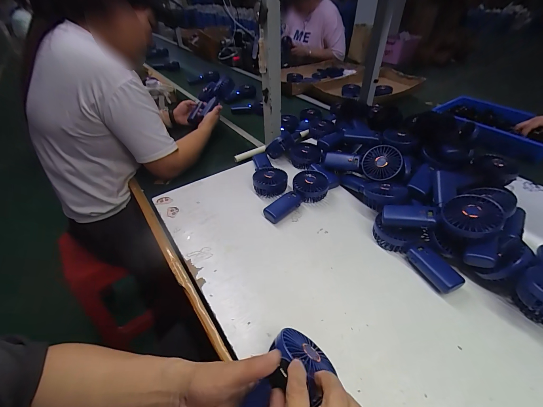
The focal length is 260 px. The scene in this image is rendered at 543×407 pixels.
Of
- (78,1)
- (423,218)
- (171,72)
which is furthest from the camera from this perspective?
(171,72)

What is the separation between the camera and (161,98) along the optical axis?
107.9 cm

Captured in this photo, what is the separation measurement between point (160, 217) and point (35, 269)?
0.70 m

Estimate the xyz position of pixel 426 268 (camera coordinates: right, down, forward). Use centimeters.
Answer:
(27.8, 11.6, 46.5)

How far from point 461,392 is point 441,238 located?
0.24 metres

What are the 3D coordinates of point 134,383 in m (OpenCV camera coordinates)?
(-0.158, 0.208, 0.300)

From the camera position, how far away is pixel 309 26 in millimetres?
2039

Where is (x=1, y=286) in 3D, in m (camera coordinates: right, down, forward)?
(-0.918, 0.281, 0.885)

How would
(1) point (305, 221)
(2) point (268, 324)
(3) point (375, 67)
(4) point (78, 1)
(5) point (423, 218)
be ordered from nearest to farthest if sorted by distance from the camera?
(2) point (268, 324)
(5) point (423, 218)
(1) point (305, 221)
(4) point (78, 1)
(3) point (375, 67)

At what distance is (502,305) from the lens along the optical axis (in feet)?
1.44

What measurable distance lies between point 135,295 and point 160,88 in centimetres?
93.2

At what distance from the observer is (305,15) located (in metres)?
2.17

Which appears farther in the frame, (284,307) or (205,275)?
(205,275)

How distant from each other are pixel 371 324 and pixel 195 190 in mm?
508

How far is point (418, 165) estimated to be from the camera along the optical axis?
61.9 cm

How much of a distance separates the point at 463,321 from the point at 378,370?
17.3 cm

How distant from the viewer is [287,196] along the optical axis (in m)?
0.61

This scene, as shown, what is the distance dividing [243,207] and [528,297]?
1.709ft

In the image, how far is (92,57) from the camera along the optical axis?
1.959 ft

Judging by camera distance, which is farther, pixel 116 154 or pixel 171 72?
pixel 171 72

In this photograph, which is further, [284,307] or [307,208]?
[307,208]

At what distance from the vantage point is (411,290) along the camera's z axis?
46.0cm

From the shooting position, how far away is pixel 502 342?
395 mm
